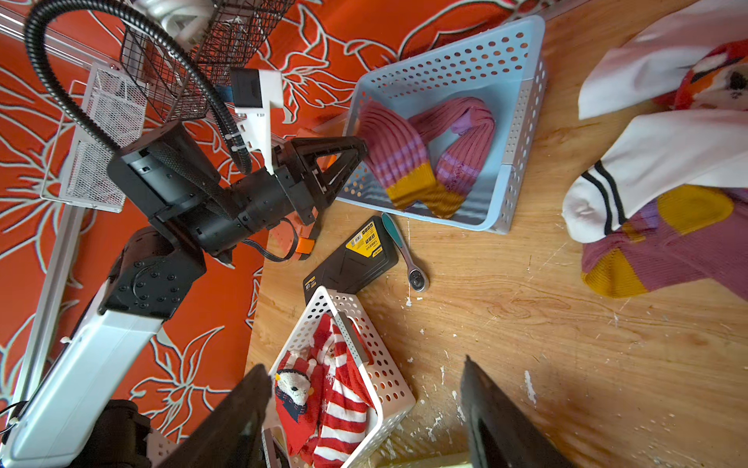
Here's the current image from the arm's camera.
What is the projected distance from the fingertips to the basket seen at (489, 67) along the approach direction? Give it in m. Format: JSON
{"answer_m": 0.330}

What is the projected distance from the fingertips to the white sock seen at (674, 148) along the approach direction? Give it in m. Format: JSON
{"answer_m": 0.130}

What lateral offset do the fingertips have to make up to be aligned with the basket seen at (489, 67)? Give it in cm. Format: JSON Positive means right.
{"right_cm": 15.7}

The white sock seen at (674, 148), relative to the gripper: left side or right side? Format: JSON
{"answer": "right"}

